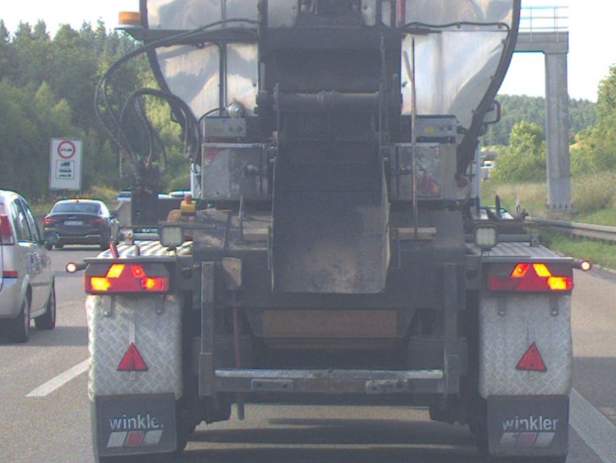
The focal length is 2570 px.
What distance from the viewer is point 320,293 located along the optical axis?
12.6 meters

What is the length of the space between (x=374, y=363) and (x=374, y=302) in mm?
1792

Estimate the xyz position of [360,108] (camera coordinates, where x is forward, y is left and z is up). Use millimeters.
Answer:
(12976, -264, 615)

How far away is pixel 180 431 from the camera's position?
12579 mm

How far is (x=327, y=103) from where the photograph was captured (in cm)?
1300

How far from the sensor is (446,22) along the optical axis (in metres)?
13.2

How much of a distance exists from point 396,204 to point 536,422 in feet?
4.28

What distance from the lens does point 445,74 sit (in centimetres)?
1326

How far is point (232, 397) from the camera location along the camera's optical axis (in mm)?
12520

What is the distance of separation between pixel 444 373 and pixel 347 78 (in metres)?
1.63

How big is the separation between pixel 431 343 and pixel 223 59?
5.87 feet

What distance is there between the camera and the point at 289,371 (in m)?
14.4

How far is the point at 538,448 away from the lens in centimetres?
1254

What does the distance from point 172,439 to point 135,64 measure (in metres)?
1.85

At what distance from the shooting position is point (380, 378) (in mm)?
12963

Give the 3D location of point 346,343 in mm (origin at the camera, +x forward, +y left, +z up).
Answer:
(12709, -189, -547)

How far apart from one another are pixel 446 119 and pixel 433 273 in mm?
1056

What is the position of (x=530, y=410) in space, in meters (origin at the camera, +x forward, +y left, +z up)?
(12.51, -1.08, -0.86)
